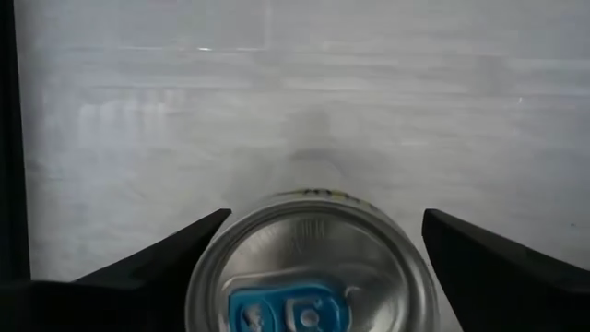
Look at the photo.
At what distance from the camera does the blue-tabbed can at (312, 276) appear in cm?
approx. 6.7 cm
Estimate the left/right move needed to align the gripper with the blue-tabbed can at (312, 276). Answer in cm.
left: 0.7 cm
